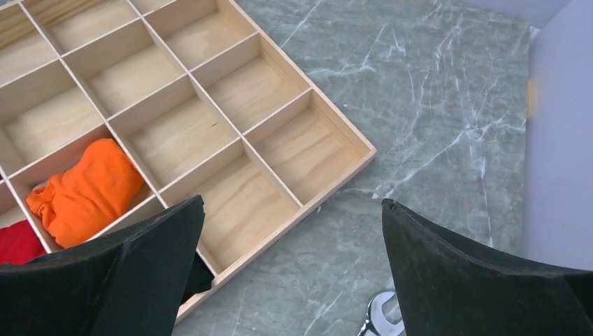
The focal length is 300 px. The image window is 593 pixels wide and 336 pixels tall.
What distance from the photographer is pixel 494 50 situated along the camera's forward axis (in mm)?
487

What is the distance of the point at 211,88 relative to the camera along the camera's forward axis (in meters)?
0.417

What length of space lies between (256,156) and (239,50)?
0.158 meters

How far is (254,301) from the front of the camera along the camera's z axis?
0.336 metres

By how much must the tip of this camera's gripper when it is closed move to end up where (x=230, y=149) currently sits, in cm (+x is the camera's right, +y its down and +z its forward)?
(-7.7, -3.9, 20.3)

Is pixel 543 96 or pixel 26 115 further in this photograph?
pixel 543 96

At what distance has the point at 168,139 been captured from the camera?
38.9 cm

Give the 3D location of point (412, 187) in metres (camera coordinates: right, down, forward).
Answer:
(0.144, 0.027, 0.396)

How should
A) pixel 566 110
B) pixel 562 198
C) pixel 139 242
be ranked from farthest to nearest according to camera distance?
pixel 566 110, pixel 562 198, pixel 139 242

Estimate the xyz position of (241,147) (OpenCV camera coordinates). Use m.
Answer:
(-0.073, -0.023, 0.368)

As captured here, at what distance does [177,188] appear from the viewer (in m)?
0.337

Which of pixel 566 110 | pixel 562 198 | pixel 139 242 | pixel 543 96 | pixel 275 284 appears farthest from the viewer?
pixel 543 96

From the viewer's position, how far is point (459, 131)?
430mm

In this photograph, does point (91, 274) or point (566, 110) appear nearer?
point (91, 274)

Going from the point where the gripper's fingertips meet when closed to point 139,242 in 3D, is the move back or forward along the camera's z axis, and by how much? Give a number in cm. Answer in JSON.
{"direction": "back", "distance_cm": 5.7}

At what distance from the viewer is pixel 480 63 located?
18.69 inches

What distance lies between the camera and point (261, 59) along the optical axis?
17.31 inches

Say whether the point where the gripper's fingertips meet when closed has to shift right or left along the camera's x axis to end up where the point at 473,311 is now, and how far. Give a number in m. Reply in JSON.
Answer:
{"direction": "right", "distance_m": 0.045}

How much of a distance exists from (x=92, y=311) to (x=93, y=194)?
0.295 m

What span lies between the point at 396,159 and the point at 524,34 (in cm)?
33.9

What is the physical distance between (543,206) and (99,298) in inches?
18.92

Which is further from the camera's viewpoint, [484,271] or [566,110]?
[566,110]

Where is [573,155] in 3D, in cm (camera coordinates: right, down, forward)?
(33.9, -1.4, 37.4)

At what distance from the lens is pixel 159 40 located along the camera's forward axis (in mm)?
390

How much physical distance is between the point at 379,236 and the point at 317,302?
0.107 metres

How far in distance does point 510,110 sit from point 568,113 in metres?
0.067

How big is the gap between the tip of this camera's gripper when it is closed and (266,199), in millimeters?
226
